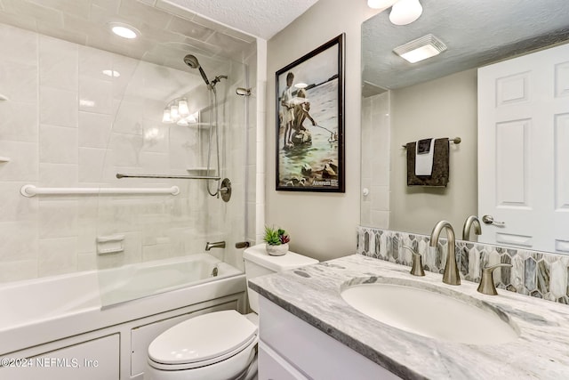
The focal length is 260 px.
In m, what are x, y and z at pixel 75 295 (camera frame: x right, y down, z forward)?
(-1.42, 0.71, 1.78)

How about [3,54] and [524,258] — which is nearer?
[524,258]

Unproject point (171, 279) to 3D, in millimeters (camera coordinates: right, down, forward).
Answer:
(-707, 560, 1635)

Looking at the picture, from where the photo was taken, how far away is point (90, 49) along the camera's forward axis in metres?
1.94

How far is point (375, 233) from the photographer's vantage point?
1.18 metres

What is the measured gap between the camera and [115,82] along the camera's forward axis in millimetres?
2021

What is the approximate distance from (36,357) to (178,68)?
169 cm

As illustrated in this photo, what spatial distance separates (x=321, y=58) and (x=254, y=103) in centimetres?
64

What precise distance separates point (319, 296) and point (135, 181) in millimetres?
1361

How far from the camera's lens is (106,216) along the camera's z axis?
1.59 metres

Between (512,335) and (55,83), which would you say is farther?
(55,83)

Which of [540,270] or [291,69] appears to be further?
[291,69]

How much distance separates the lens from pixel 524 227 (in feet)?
2.62

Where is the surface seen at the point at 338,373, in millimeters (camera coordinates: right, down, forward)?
(124, 421, 602)

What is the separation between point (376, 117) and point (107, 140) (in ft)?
6.47

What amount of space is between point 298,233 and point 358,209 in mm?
480

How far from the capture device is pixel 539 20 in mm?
780

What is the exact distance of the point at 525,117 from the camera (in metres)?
0.78

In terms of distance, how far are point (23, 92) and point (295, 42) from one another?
1824mm

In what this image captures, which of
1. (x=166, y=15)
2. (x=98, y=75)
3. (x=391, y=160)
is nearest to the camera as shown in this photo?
(x=391, y=160)

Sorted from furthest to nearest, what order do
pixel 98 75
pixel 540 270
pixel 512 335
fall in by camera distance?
pixel 98 75
pixel 540 270
pixel 512 335

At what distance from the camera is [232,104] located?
1924 millimetres

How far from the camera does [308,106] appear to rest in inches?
59.3
